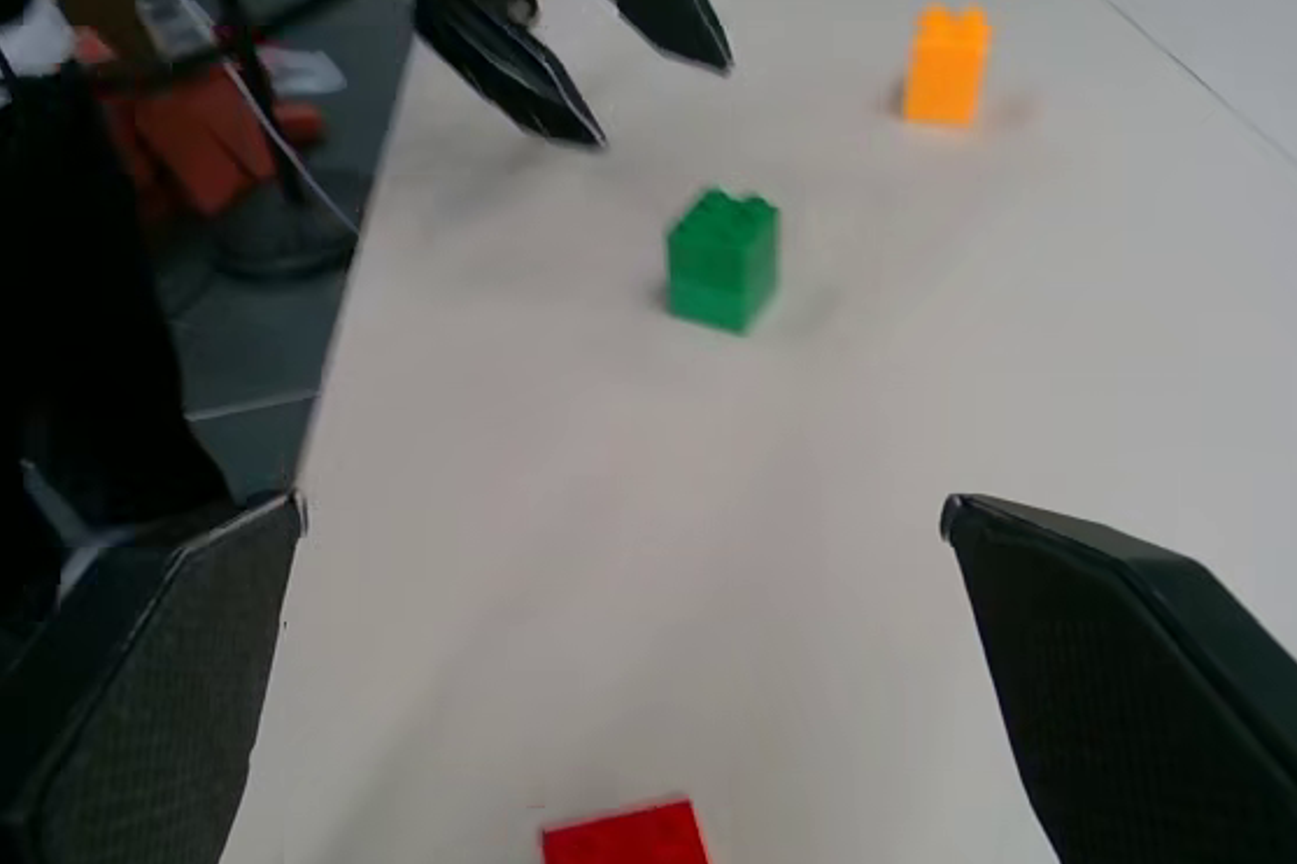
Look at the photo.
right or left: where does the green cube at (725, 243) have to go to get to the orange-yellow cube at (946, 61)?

right

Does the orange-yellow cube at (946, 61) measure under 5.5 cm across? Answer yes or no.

Yes

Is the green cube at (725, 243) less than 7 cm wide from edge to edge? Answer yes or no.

Yes

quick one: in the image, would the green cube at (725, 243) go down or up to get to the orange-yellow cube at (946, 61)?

up

